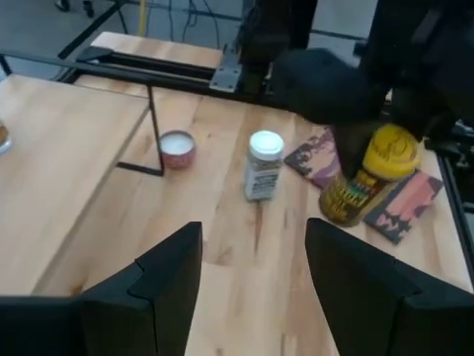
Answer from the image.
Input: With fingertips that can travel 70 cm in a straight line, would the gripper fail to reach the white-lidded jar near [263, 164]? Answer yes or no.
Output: No
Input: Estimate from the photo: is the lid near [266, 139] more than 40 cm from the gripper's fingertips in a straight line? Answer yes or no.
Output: No
